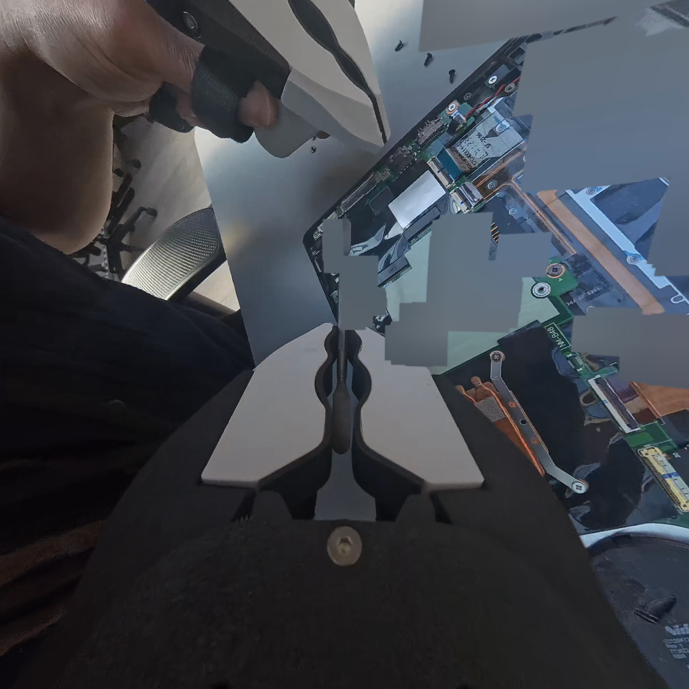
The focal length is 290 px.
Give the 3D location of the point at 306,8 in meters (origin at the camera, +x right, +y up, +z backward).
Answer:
(-0.017, 0.148, -0.127)

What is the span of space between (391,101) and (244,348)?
8.95 inches

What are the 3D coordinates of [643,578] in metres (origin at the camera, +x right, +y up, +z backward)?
(0.103, -0.081, -0.100)

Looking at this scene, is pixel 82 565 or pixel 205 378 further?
pixel 205 378

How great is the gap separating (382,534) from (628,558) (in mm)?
115

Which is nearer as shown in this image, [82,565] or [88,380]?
[82,565]

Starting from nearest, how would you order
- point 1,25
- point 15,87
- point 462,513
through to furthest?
point 462,513, point 1,25, point 15,87

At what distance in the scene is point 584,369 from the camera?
117mm

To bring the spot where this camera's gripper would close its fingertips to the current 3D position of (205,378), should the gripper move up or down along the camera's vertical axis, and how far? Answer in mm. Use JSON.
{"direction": "down", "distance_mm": 37}

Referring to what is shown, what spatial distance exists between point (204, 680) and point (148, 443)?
18.0 cm

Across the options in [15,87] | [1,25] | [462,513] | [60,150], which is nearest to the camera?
[462,513]

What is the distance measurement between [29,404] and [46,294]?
75 millimetres

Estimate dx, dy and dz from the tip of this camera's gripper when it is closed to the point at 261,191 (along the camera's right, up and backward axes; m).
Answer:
(-0.076, 0.132, -0.121)

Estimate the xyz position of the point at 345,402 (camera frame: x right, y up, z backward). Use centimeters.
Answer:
(0.0, -2.3, -11.4)

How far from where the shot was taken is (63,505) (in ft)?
0.476

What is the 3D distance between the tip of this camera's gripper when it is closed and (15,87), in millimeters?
224

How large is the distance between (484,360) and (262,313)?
0.177 meters

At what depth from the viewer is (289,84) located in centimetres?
12.3

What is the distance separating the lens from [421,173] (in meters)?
0.166

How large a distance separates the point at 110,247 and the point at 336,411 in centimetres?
282.4

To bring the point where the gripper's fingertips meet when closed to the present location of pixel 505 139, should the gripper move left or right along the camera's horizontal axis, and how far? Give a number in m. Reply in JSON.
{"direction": "right", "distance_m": 0.081}

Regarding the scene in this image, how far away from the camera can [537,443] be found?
0.400 ft

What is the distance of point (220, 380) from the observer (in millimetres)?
247

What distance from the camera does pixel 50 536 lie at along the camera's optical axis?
13.9cm

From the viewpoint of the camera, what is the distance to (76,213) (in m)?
0.241

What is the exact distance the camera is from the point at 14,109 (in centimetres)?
17.0

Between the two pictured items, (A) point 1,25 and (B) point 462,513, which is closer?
(B) point 462,513
